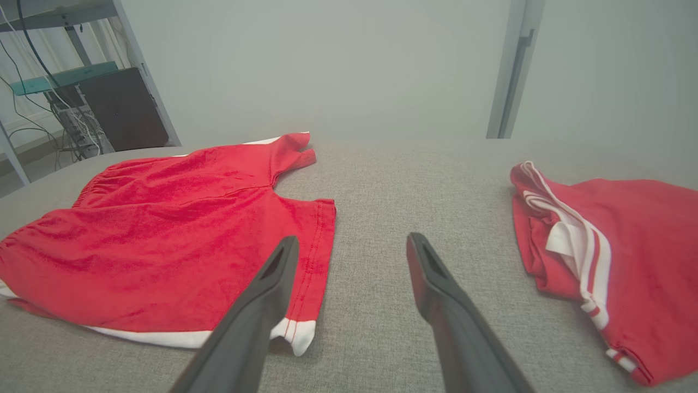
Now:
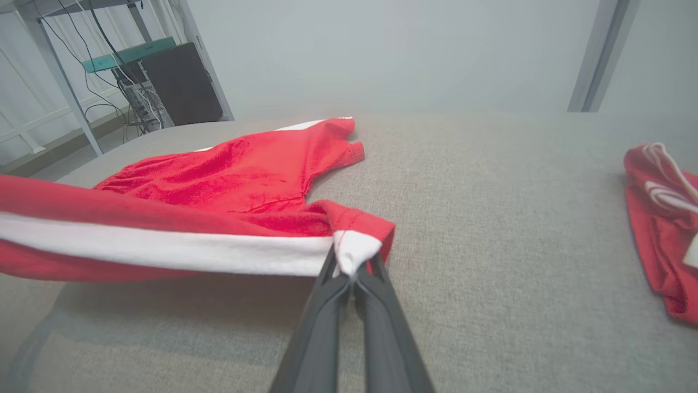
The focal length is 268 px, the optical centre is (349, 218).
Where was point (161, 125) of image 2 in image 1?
[100, 151]
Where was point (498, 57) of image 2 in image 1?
[425, 93]
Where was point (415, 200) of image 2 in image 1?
[348, 213]
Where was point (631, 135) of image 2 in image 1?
[522, 156]
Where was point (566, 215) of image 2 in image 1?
[466, 220]
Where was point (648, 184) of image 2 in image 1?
[524, 193]
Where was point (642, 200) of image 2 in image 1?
[522, 205]
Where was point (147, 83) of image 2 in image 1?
[85, 107]
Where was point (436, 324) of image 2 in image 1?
[361, 313]
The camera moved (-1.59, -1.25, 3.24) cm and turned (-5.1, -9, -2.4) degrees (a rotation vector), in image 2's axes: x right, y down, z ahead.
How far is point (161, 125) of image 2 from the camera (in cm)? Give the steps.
Match in image 1: (100, 151)
Lens distortion: too large to triangulate
Depth ~ 120.8 cm
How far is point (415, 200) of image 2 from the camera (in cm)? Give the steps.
Match in image 1: (348, 213)
Lens distortion: small
With the camera's turn undone = (348, 213) rotated by (5.1, 9, 2.4) degrees = (391, 190)
Disparity in x = 391 - 415 = -24 px
Pixels from centre = 391 - 349 = 42 px
Depth = (focal length * move right - pixels from centre * move ahead) / disparity = (268 * (-1.59) - 42 * 3.24) / (-24) = (-426.12 - 136.08) / (-24) = -562.2 / (-24) = 23.4 cm
